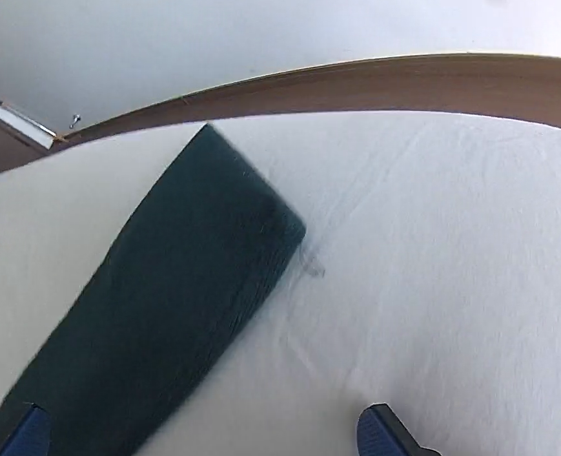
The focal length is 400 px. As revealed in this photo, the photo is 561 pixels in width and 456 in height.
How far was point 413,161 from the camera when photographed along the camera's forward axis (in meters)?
0.203

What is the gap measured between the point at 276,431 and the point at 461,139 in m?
0.173

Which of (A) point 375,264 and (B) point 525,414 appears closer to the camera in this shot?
(B) point 525,414

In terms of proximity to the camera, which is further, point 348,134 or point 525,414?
point 348,134

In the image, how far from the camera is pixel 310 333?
177 mm

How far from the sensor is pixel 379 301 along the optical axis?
16.9 centimetres

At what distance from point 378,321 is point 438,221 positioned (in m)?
0.055

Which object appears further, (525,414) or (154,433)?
(154,433)

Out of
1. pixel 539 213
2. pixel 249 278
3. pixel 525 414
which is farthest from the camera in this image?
pixel 249 278

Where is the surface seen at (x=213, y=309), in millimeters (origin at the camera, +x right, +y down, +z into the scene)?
(-36, 44, 208)

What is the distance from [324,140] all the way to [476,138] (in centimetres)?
9.5

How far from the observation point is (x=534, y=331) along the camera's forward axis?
12.7 cm

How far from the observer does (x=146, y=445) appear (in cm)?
18.5

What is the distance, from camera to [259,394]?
0.557 feet

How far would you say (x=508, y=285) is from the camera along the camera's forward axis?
0.143 m

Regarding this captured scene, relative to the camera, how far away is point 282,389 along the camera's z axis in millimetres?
165

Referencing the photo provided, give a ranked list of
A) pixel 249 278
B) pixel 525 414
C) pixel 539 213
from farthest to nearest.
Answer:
pixel 249 278 > pixel 539 213 > pixel 525 414

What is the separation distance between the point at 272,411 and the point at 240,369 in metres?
0.029

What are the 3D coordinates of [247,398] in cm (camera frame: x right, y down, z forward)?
(-1.4, 7.8, 17.1)

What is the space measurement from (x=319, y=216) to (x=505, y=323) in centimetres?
11.2

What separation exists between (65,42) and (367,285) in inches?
69.85

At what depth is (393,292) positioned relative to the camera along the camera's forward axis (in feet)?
0.550

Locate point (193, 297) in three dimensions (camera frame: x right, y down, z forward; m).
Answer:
(-0.049, 0.039, 0.219)
